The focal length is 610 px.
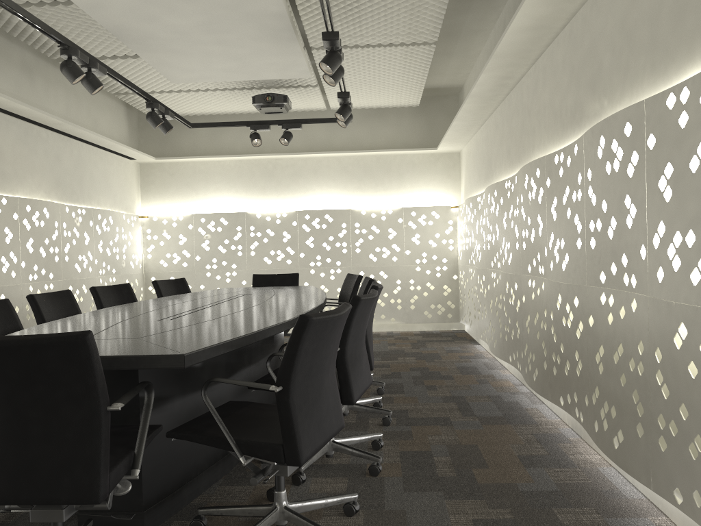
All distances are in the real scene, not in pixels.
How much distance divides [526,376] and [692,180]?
2.16 metres

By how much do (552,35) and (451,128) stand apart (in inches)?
92.7

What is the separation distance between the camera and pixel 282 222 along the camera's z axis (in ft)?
22.5

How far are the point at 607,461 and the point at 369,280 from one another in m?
1.74

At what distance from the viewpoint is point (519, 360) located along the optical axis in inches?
156

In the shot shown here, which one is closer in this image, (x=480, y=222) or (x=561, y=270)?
(x=561, y=270)

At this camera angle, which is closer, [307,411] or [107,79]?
[307,411]

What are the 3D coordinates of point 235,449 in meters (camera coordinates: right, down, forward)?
(-0.34, 0.55, 1.80)

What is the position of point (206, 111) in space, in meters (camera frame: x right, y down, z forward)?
(-1.56, -1.64, 6.58)

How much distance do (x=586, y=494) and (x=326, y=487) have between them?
99cm

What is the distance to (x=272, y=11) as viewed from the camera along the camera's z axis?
3.06 m

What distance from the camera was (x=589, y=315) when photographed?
8.50ft

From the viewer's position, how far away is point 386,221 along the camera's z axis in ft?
22.3

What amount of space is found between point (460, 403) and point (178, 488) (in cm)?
192

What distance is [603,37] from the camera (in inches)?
99.7

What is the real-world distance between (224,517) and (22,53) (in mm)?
4212

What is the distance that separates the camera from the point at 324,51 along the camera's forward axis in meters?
4.71

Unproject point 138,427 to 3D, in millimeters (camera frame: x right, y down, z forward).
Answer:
(-682, 530, 1953)

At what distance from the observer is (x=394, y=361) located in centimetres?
510

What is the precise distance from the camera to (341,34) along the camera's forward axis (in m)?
4.37

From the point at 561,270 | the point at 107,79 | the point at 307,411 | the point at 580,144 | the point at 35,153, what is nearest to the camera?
the point at 307,411

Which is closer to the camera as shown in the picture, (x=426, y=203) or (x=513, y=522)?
(x=513, y=522)

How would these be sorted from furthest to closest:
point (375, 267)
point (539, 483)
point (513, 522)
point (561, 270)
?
point (375, 267) > point (561, 270) > point (539, 483) > point (513, 522)
